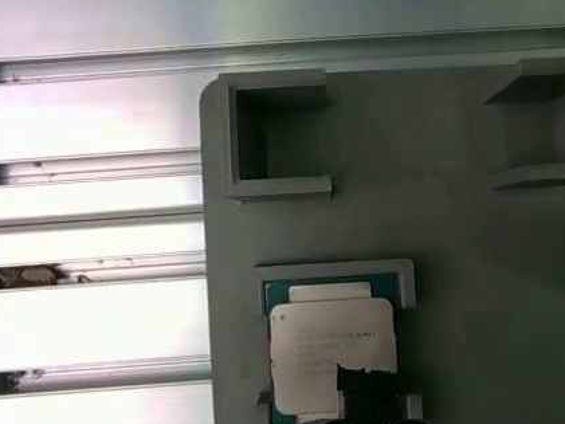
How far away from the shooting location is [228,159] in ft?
0.532

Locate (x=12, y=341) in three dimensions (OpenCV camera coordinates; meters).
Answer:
(-0.102, 0.049, 0.214)

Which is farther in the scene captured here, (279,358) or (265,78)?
(279,358)

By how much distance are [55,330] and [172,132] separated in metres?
0.088

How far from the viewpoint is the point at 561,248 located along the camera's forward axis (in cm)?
19.2

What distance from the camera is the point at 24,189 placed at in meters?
0.214

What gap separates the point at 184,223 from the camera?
0.685 feet

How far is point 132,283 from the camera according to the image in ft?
0.689

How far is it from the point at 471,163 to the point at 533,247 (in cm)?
4.0

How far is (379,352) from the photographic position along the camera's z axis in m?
0.182

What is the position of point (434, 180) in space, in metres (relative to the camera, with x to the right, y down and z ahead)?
(0.057, -0.012, 0.195)

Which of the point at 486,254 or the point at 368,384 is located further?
the point at 486,254

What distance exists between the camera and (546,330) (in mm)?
192

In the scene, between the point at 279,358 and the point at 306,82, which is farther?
the point at 279,358

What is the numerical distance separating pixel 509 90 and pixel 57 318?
187 mm

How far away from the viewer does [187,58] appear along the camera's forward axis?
21.1 centimetres

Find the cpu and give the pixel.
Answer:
(326, 348)

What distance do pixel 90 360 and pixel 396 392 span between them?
0.122 meters
